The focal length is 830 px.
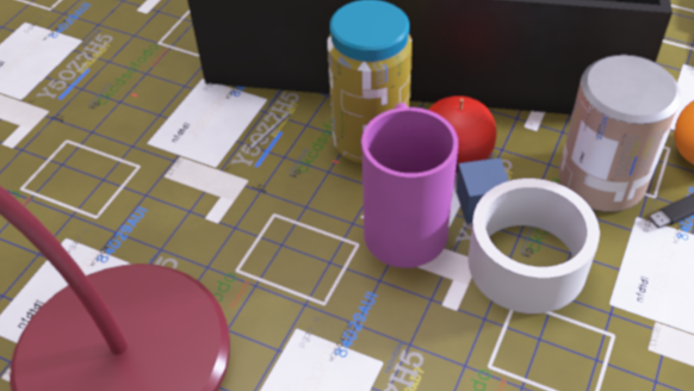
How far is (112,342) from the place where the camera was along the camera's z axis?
570mm

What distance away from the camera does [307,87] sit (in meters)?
0.772

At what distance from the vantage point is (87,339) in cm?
59.2

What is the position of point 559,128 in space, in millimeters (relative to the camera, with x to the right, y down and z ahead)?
(192, -61, 739)

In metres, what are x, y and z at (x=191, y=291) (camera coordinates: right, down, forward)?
(-0.114, 0.071, 0.615)

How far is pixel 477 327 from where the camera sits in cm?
60.9

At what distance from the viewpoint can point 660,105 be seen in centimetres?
59.8

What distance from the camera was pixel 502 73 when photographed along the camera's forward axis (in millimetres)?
725

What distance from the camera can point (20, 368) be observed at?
578 millimetres

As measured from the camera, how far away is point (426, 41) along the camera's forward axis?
2.330 ft

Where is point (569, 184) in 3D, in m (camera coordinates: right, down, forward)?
(0.183, -0.009, 0.675)

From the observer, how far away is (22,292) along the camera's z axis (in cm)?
64.1
